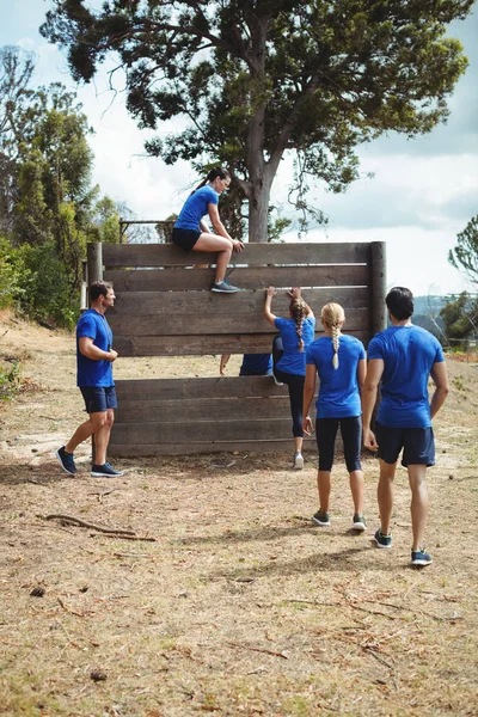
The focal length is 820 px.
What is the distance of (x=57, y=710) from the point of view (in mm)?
3521

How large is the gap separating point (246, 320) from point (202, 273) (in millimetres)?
755

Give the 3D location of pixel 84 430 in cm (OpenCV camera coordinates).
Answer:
(-154, 72, 813)

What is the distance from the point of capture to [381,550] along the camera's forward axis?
5895 millimetres

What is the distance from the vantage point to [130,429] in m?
9.45

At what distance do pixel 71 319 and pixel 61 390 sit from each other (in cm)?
1321

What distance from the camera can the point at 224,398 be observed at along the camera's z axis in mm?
9555

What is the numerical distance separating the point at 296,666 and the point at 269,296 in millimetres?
5923

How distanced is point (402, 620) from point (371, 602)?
30 centimetres

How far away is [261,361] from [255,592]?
5.14 metres

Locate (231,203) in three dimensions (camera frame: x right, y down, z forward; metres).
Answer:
(-0.24, -4.74, 25.09)

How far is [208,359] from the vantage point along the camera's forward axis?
20.1m

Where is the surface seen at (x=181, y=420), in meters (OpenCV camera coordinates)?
(-0.67, 0.71, 9.51)

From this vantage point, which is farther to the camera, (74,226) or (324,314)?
(74,226)

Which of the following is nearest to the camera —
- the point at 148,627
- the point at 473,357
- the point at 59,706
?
the point at 59,706

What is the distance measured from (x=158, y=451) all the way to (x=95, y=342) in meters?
2.09

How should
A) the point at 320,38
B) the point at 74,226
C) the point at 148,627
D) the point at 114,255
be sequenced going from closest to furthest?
the point at 148,627 → the point at 114,255 → the point at 320,38 → the point at 74,226

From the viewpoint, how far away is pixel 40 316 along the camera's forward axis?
27.0 meters

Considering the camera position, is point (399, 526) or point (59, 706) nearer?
point (59, 706)

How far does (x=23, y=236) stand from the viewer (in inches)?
1467

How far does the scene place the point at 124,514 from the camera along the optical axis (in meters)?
6.94

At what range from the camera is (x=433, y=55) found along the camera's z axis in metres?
22.6
